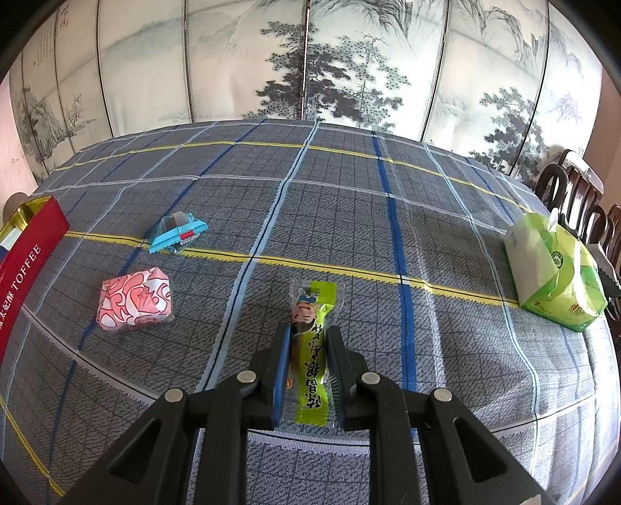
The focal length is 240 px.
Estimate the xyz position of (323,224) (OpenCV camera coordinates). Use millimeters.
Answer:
(15, -36, 191)

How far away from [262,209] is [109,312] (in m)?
0.148

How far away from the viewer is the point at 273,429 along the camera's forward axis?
0.205 ft

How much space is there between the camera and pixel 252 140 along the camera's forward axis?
1.041 feet

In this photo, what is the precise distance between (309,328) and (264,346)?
1.15 inches

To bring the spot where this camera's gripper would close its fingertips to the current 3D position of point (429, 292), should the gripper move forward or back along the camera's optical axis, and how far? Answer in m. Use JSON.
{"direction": "forward", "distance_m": 0.023}

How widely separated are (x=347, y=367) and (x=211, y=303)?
0.310 ft

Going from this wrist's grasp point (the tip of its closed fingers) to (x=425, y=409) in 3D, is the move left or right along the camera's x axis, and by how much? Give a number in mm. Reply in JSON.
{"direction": "right", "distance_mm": 38}

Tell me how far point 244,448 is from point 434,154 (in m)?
0.469

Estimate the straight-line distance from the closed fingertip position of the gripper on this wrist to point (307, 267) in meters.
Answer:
0.049

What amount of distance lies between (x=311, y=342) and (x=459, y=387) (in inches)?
3.74

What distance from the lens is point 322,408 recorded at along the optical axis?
9.4 cm

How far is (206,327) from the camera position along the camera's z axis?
128 millimetres

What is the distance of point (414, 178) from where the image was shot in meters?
0.267

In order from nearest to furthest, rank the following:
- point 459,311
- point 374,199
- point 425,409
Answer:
point 425,409 < point 459,311 < point 374,199

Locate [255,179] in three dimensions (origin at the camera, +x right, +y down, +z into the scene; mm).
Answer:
(-53, -95, 236)

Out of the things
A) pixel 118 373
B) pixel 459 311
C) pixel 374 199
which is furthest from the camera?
pixel 374 199

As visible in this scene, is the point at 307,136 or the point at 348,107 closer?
the point at 307,136

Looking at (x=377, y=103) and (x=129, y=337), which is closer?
(x=129, y=337)

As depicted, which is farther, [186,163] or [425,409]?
[186,163]

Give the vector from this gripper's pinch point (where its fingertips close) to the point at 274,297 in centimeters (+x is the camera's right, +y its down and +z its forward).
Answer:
(-2.0, -1.9, 1.6)

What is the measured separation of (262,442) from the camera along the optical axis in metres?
0.090

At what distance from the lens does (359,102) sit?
703mm

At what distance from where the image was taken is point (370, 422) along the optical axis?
63mm

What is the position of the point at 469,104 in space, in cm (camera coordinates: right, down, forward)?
(64.9, -65.1, 60.3)

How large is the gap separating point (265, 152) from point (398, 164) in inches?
7.18

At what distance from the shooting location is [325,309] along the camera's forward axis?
12.2 cm
